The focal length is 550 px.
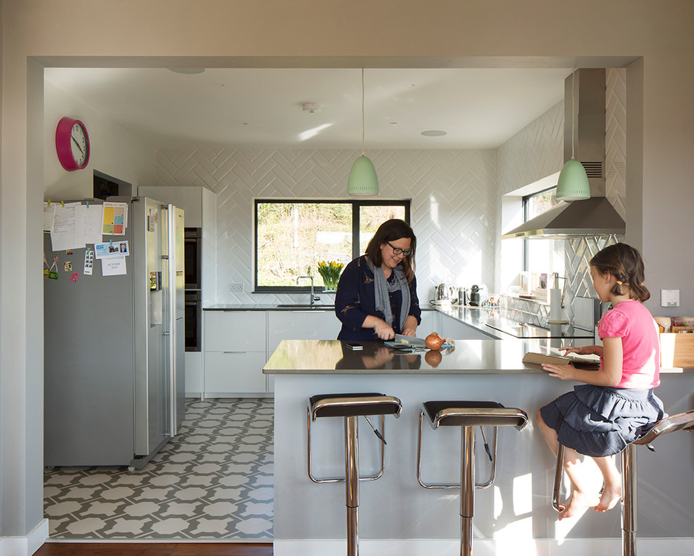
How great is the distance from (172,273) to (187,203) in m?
1.60

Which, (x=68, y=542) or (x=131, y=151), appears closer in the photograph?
(x=68, y=542)

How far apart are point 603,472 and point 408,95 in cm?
278

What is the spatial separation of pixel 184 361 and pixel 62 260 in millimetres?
1252

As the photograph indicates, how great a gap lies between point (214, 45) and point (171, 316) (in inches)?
81.0

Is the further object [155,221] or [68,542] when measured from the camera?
[155,221]

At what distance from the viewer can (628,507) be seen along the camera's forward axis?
6.95ft

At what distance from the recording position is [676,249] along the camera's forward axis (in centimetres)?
248

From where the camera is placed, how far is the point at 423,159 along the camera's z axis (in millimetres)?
5773

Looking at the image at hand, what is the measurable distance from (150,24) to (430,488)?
7.60 ft

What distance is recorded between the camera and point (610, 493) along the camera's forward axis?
7.50ft

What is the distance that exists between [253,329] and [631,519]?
12.5ft

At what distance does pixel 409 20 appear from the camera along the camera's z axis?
2.41 meters

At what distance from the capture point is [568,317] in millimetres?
3920

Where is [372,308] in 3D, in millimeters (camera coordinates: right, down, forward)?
(140, 167, 3031)

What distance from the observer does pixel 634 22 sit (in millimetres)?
2422

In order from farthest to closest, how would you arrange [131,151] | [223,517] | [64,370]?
[131,151] > [64,370] > [223,517]

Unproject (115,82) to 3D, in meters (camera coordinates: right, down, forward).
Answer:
(-1.57, -1.32, 3.75)

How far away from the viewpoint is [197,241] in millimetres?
5363

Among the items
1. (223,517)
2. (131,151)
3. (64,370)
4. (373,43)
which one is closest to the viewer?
(373,43)

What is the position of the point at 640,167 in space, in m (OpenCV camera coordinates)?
(1.32, -0.50, 2.48)

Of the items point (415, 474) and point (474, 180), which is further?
point (474, 180)

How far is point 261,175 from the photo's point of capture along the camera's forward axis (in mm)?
5785
